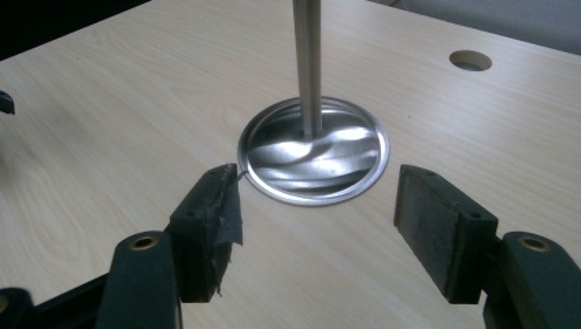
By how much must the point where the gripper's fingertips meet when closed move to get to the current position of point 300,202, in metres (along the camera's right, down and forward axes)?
(0.000, 0.026, 0.143)

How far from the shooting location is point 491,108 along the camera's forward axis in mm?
314

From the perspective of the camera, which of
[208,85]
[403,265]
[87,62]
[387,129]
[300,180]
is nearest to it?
[403,265]

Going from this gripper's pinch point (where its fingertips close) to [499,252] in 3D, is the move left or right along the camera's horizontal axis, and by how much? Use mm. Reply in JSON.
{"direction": "right", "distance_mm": 39}

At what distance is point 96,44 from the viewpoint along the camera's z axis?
0.46m

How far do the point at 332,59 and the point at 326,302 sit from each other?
29.9cm

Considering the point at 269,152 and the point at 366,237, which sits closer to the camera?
the point at 366,237

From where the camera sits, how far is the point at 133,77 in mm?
398

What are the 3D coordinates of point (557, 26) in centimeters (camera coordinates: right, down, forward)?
(151.5, -78.1, 168.4)

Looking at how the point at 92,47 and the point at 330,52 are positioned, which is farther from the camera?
the point at 92,47

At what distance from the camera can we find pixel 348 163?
275 millimetres

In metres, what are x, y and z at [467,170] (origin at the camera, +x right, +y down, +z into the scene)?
(0.160, 0.006, 0.267)

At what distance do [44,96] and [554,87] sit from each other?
616 mm

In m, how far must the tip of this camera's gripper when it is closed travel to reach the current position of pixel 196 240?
0.05

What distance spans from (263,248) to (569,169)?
275mm

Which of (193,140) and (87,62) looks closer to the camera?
(193,140)

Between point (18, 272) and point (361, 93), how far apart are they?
35.9 cm

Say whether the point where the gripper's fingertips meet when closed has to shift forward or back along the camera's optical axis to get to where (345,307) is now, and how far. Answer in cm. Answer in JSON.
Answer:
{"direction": "forward", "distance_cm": 9.1}

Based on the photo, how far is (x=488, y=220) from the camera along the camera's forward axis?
0.07 metres

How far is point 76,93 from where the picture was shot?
38.5 cm

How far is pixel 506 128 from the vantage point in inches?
11.62

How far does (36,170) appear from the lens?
305 mm

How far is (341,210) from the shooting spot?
9.88 inches

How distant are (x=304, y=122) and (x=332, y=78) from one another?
111 mm

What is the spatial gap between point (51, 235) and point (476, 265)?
1.030 feet

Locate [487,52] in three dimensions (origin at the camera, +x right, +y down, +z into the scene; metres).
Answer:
(0.251, -0.142, 0.377)

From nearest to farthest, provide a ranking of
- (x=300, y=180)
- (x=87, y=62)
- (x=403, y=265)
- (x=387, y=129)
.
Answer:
(x=403, y=265)
(x=300, y=180)
(x=387, y=129)
(x=87, y=62)
